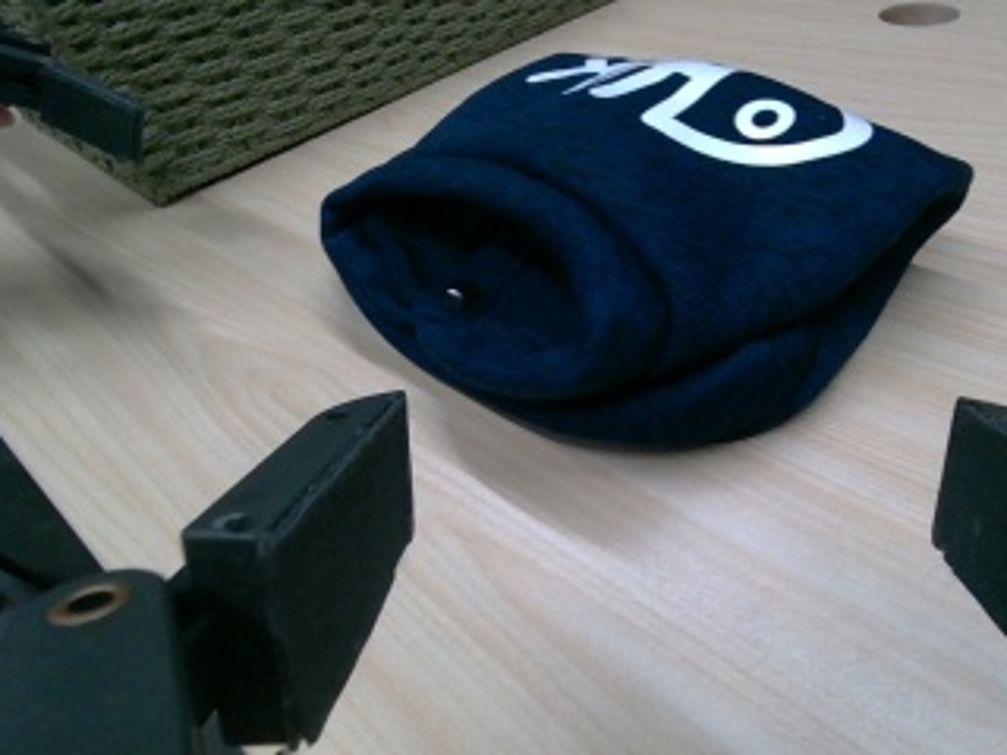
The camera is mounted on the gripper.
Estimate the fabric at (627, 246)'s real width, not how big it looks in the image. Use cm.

16.6 cm

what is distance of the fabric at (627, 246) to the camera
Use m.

0.189 m

